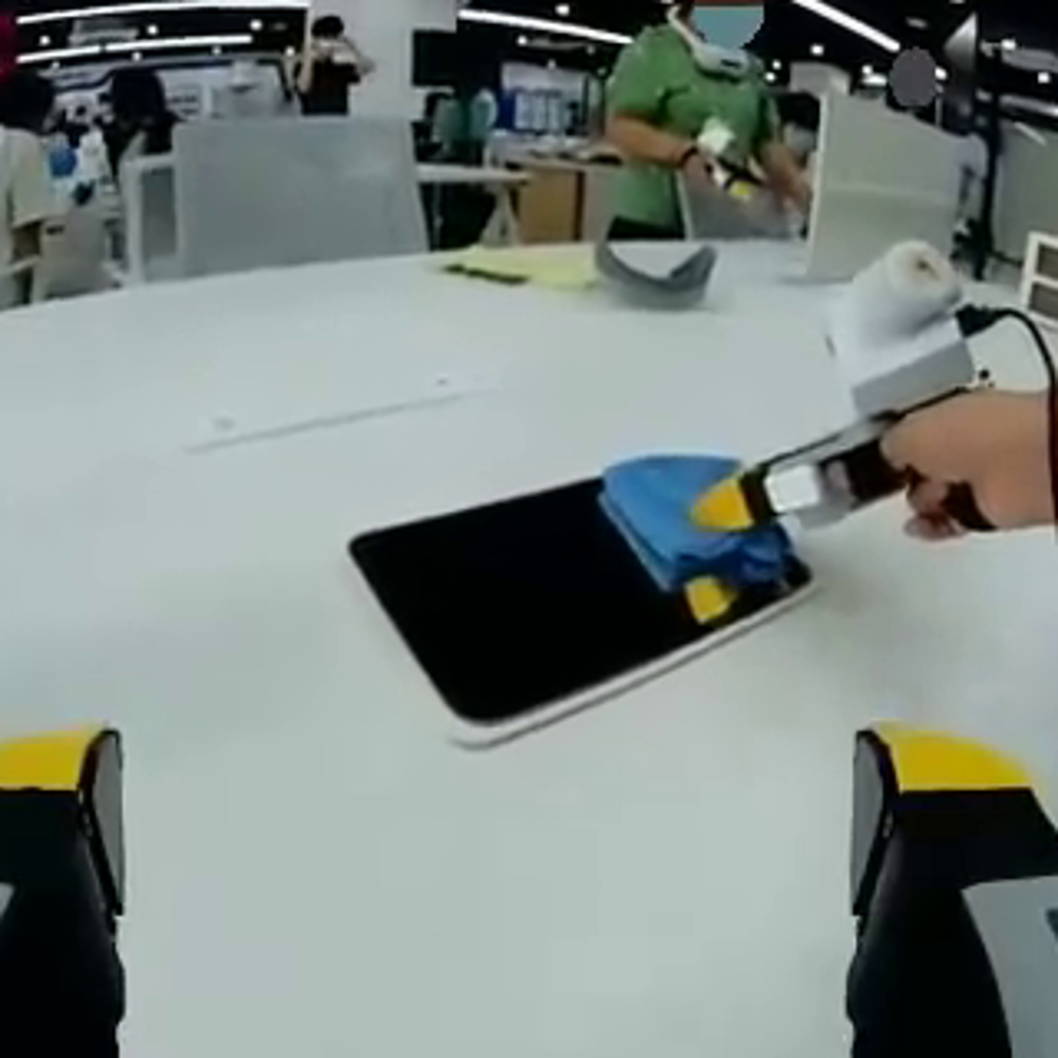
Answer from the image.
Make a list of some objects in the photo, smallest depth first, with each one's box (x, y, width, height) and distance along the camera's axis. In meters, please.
1. black tablet: [350, 479, 463, 258], 0.348 m
2. gray office chair: [172, 116, 255, 162], 1.080 m
3. yellow paper: [440, 248, 155, 43], 1.110 m

